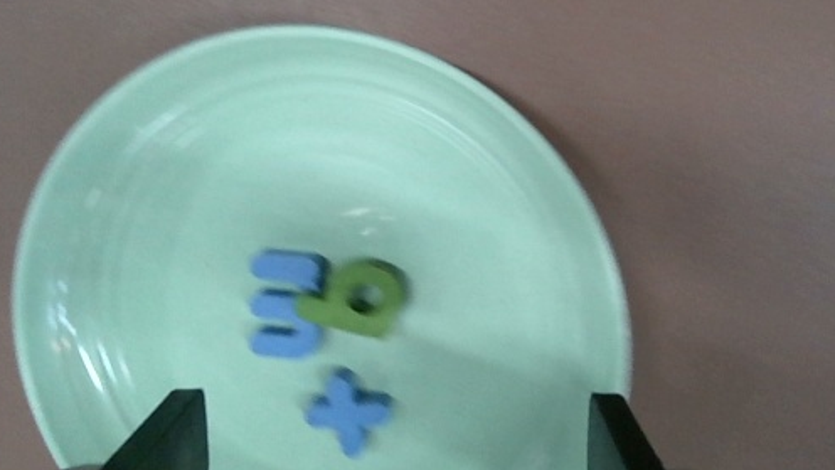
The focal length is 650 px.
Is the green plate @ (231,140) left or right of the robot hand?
left

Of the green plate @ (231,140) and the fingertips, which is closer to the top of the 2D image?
the green plate @ (231,140)

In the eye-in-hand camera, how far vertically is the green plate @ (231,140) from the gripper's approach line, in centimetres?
7.1 up

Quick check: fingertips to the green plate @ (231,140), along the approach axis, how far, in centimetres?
6.3

